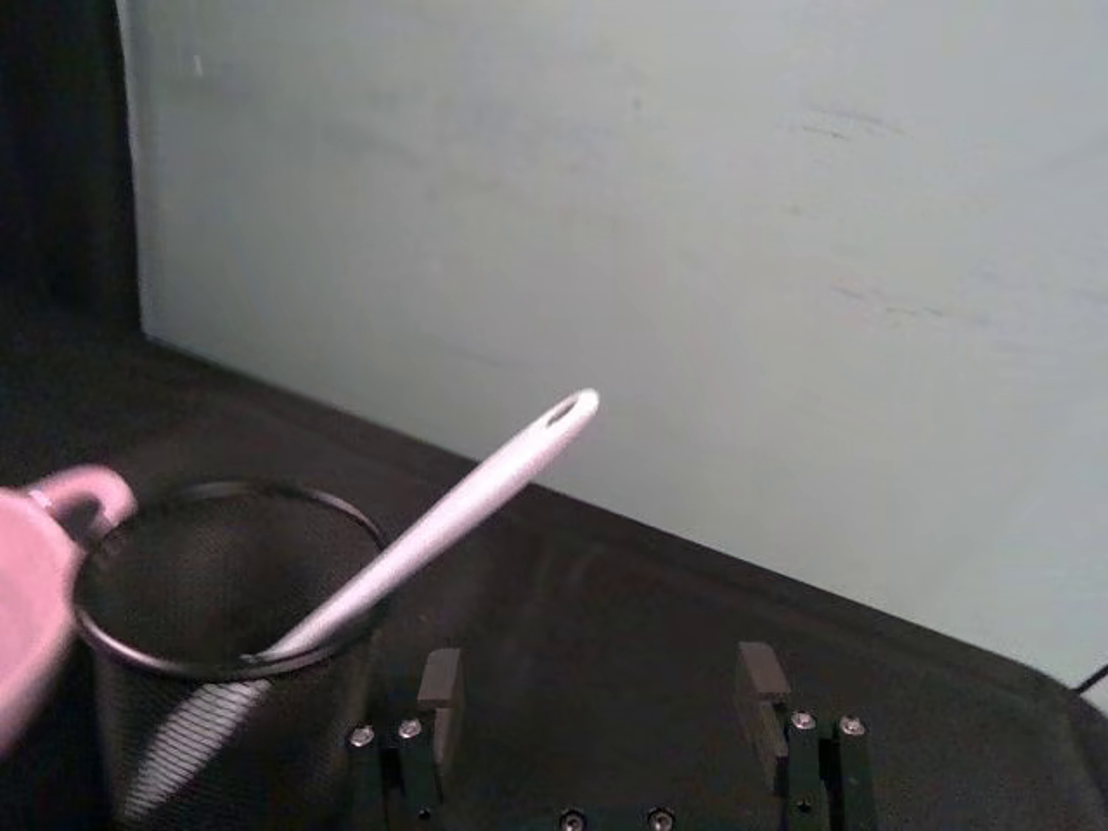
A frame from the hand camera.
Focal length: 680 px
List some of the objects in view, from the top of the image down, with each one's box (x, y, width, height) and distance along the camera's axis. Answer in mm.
- white spatula: [123, 390, 476, 429]; 175 mm
- black mesh pencil cup: [73, 483, 311, 348]; 225 mm

